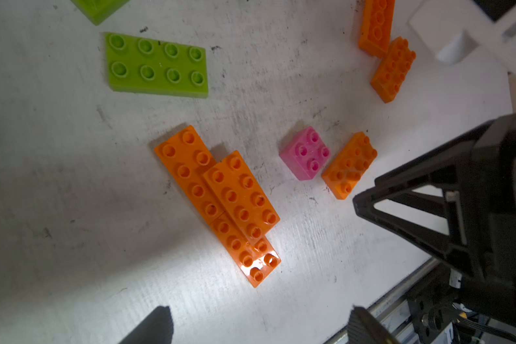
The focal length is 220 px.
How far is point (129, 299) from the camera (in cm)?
15.1
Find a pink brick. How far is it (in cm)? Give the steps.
Pixel: (305, 153)
Opposite edges: (289, 168), (322, 141)
Size in pixels = √((322 − 289)² + (168 − 141)²) = 43 px
True size ≈ 3.6 cm
Depth = focal length × true size ÷ size in pixels = 220 × 3.6 ÷ 43 = 18.4 cm
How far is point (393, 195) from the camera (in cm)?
16.5
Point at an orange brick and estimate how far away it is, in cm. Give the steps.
Pixel: (345, 171)
Opposite edges: (330, 189), (369, 141)
Size in pixels = √((369 − 330)² + (189 − 141)²) = 62 px
True size ≈ 6.3 cm
Depth = focal length × true size ÷ size in pixels = 220 × 6.3 ÷ 62 = 22.4 cm
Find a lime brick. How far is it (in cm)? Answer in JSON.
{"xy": [149, 67], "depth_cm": 14.2}
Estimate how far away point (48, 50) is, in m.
0.13
